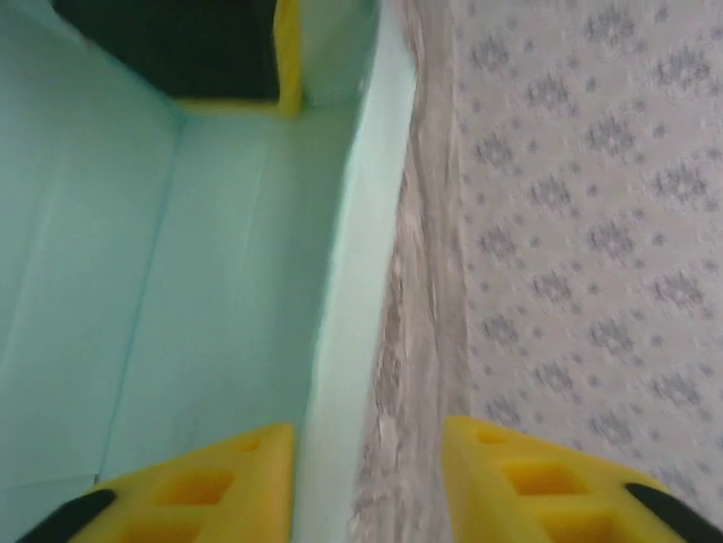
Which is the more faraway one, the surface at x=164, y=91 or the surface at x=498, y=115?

The surface at x=498, y=115 sits farther back.

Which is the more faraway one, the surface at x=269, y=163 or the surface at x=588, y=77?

The surface at x=588, y=77 sits farther back.

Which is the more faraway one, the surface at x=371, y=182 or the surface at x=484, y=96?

The surface at x=484, y=96 sits farther back.

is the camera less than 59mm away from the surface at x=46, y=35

no

